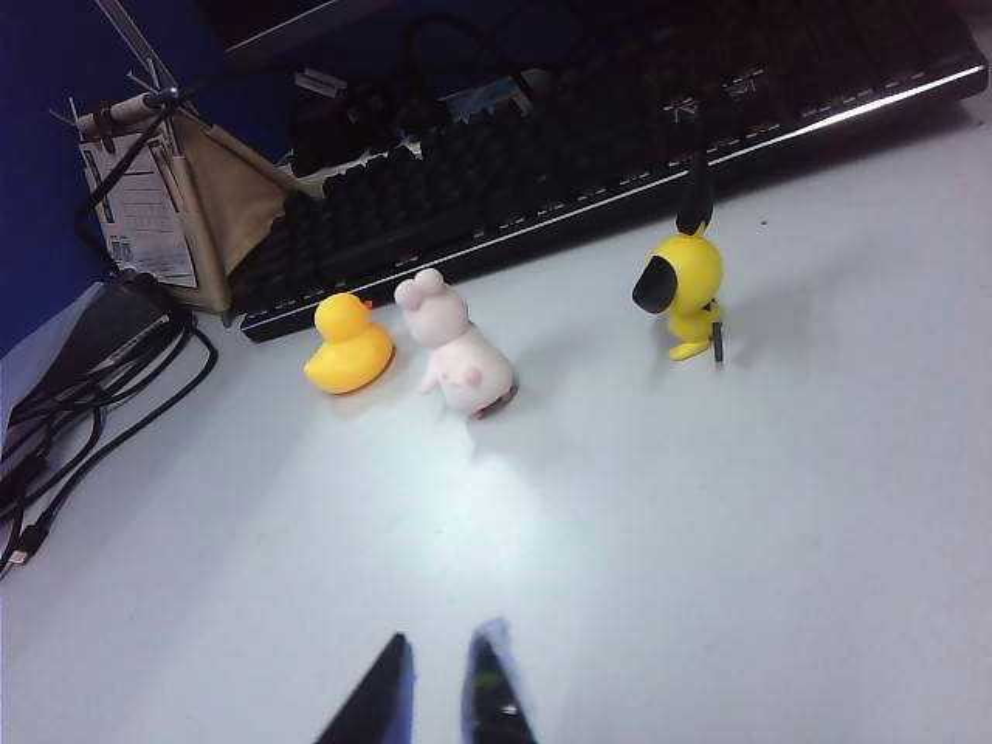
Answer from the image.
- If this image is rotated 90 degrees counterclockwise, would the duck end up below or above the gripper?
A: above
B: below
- B
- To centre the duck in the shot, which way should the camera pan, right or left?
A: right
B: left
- B
